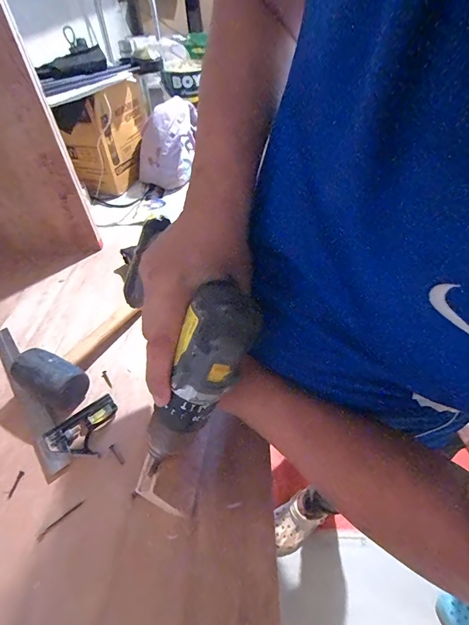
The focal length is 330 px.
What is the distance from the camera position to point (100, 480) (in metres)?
0.397

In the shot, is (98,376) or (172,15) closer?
(98,376)

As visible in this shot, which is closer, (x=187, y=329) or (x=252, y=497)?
(x=187, y=329)

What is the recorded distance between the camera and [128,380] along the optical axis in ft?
1.620

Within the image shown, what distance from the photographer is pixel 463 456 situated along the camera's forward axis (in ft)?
0.786

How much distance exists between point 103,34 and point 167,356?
70.57 inches

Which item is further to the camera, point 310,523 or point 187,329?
point 310,523

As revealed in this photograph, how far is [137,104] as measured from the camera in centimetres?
87.2

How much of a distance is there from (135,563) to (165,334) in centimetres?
26.8

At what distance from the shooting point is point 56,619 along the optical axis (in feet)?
1.052

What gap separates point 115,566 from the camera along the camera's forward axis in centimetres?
34.4

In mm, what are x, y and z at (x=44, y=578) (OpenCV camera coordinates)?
(-197, 275, 341)

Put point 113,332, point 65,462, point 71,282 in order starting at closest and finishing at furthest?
point 65,462 → point 113,332 → point 71,282

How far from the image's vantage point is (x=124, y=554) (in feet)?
1.151

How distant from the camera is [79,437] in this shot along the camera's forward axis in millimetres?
432

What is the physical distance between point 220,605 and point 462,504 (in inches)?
9.76

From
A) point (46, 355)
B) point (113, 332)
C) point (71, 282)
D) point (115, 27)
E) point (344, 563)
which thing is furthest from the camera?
point (115, 27)

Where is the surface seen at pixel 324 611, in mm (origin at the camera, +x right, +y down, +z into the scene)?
(259, 866, 953)

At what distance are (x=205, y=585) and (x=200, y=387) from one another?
0.782 feet

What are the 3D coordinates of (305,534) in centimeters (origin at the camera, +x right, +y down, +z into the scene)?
(22.9, 71.9, 106.4)

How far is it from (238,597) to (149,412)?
0.232 metres

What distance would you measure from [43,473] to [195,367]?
0.313 metres

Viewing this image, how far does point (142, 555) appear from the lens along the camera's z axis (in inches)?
13.77
